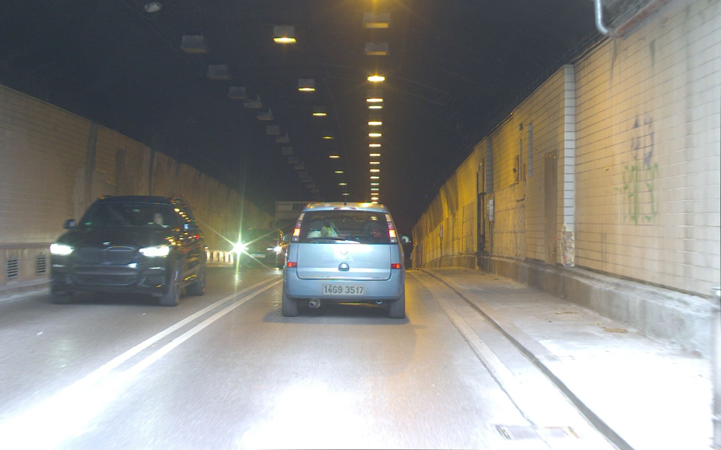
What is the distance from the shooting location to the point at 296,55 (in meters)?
31.1

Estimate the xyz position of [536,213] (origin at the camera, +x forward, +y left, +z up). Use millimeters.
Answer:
(25725, -3570, 139)

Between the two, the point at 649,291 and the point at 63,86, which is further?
the point at 63,86

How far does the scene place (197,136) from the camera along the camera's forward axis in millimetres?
42802

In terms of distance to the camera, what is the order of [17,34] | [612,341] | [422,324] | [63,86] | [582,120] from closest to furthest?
[612,341]
[422,324]
[582,120]
[17,34]
[63,86]

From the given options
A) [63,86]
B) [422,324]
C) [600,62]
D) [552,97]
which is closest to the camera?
[422,324]

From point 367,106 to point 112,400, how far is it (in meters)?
33.8

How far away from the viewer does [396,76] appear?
3087cm

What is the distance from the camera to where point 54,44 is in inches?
921

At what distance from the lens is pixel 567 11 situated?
721 inches

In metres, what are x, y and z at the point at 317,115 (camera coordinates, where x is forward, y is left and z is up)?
(46.48, 1.46, 3.77)

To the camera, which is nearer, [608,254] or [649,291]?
[649,291]

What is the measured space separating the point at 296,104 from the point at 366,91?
5436 millimetres

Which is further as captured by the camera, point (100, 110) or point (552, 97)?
point (100, 110)

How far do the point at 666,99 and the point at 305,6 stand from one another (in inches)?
446

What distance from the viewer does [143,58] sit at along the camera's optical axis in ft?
90.6

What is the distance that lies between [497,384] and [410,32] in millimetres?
14975

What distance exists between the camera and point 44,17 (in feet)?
69.5

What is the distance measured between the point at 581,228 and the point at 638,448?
12.6 meters

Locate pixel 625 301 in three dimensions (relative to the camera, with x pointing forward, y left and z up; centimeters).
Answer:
(1545, -321, -97)

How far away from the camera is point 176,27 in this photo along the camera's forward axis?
83.9 ft

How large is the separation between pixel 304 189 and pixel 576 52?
5610 centimetres

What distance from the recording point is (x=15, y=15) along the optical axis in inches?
804
